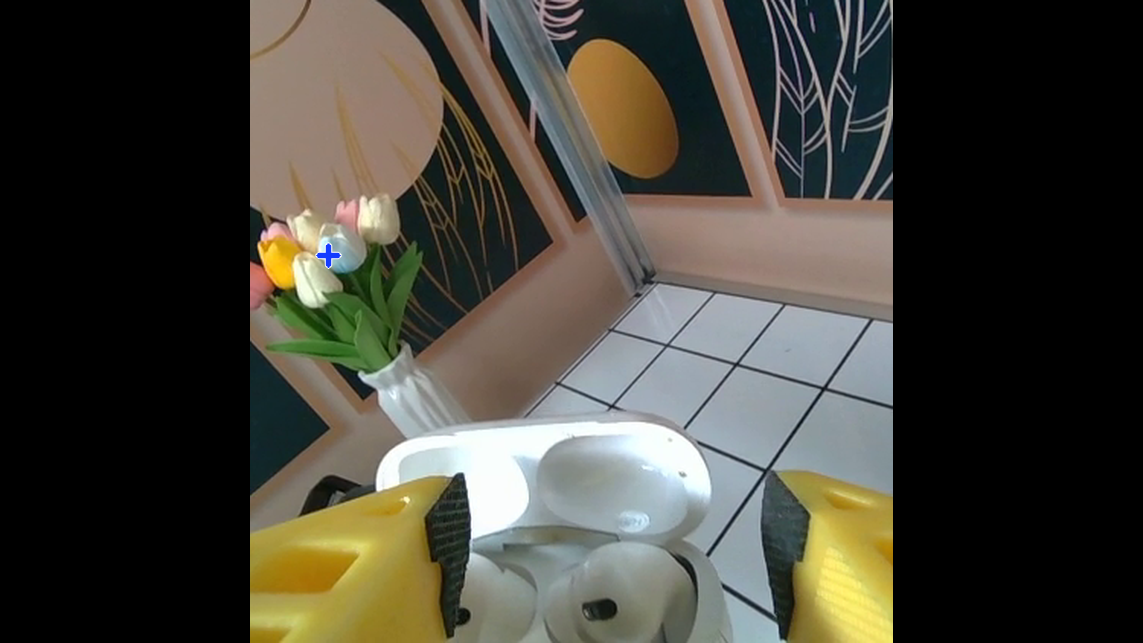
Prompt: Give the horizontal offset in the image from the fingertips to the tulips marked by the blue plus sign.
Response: 21.8 cm left

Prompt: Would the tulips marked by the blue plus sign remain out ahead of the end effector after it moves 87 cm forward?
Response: no

